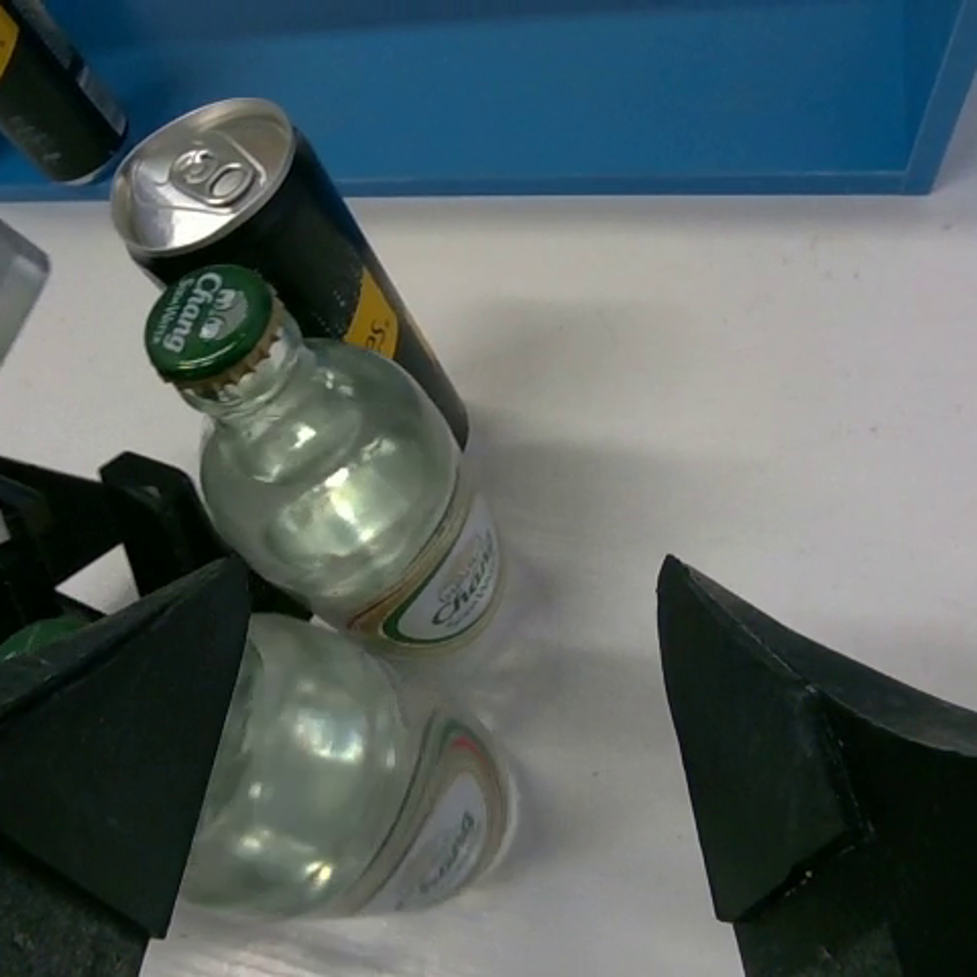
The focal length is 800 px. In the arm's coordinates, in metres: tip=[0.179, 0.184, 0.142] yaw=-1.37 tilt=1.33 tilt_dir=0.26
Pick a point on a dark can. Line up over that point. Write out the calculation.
Dark can: at (9, 60)
Spot straight below the gripper: (563, 713)
Gap right in the picture ≈ -0.232 m
Gap up in the picture ≈ 0.285 m
Picture right, in the arm's axes = (cos(yaw), sin(yaw)) = (cos(-1.37), sin(-1.37)) = (0.199, -0.980)
Picture up, in the arm's axes = (-sin(yaw), cos(yaw)) = (0.980, 0.199)
Move = gap right × picture right + gap up × picture up = -0.232 × (0.199, -0.980) + 0.285 × (0.980, 0.199) = (0.233, 0.284) m
Target = tip + move = (0.179, 0.184) + (0.233, 0.284) = (0.412, 0.468) m
Length of the move = √(0.233² + 0.284²) = 0.367 m
Already lined up (within 0.02 m)? 0.367 ≥ 0.02, so no
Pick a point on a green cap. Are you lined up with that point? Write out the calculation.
Green cap: at (208, 320)
Spot straight below the gripper: (563, 713)
Gap right in the picture ≈ -0.051 m
Gap up in the picture ≈ 0.058 m
Picture right, in the arm's axes = (cos(yaw), sin(yaw)) = (cos(-1.37), sin(-1.37)) = (0.199, -0.980)
Picture up, in the arm's axes = (-sin(yaw), cos(yaw)) = (0.980, 0.199)
Move = gap right × picture right + gap up × picture up = -0.051 × (0.199, -0.980) + 0.058 × (0.980, 0.199) = (0.047, 0.062) m
Target = tip + move = (0.179, 0.184) + (0.047, 0.062) = (0.226, 0.246) m
Length of the move = √(0.047² + 0.062²) = 0.078 m
Lined up (within 0.02 m)? 0.078 ≥ 0.02, so no
